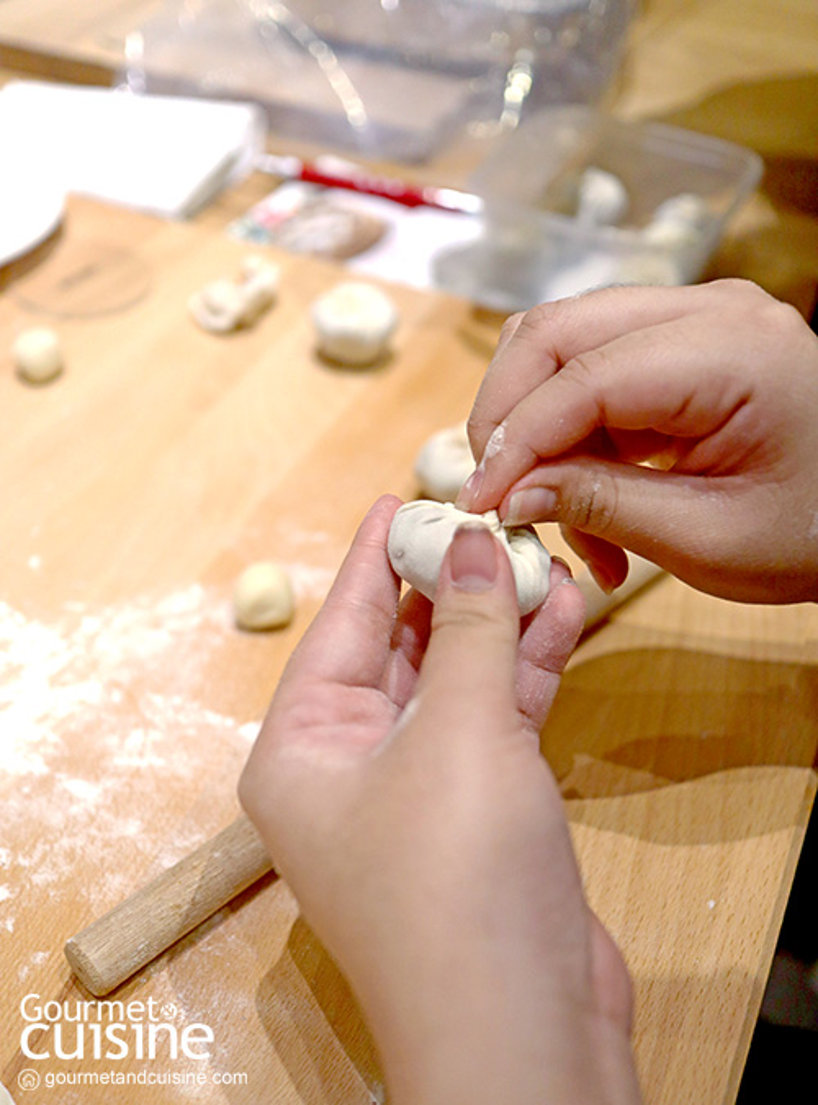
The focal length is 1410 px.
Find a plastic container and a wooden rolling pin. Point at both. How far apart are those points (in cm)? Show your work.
Plastic container: at (575, 241), depth: about 69.6 cm
Wooden rolling pin: at (228, 867), depth: about 45.8 cm
Gap across the image: about 29.2 cm
Depth gap = 69.6 - 45.8 = 23.8 cm
Straight-line distance = sqrt(gap across the image^2 + depth gap^2) = sqrt(29.2^2 + 23.8^2) = 37.7 cm
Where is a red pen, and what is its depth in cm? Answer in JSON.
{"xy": [368, 182], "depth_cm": 81.1}
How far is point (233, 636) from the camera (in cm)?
55.7
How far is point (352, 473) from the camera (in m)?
0.63
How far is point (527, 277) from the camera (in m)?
0.74
